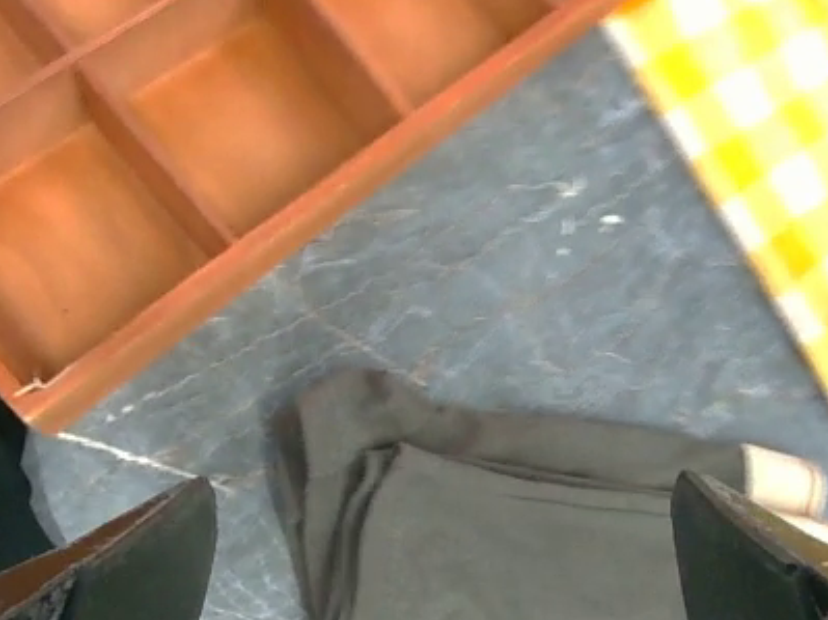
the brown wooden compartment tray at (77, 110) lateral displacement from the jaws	5.4 inches left.
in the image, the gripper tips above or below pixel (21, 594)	Above.
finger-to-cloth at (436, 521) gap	7.0 inches.
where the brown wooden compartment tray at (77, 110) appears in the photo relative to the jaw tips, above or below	Above.
